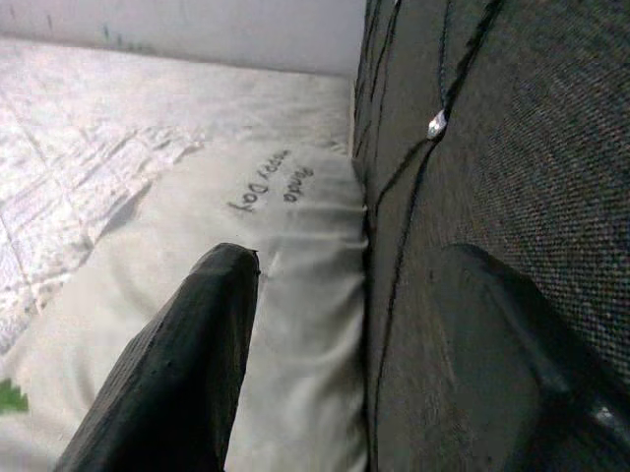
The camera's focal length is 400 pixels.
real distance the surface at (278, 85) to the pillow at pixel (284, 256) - 91.6 cm
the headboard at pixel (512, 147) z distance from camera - 12.4 cm
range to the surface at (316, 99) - 110.5 cm
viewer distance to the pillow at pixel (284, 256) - 37.9 cm
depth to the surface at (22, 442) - 25.9 cm
